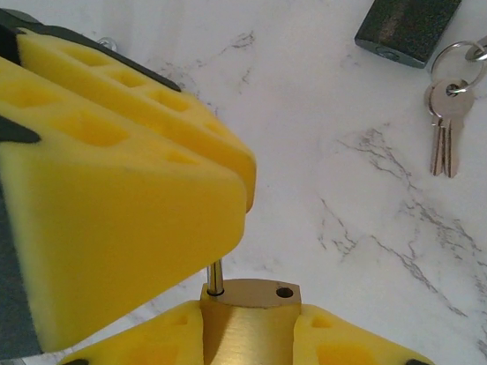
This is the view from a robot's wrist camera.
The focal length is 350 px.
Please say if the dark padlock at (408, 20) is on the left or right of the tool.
right
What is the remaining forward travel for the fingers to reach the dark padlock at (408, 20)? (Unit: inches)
3.4
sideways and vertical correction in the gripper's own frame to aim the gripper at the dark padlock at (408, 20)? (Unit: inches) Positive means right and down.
[2.5, -3.0]
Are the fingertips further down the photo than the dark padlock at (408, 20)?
yes
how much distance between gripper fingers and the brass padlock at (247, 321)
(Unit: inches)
0.5
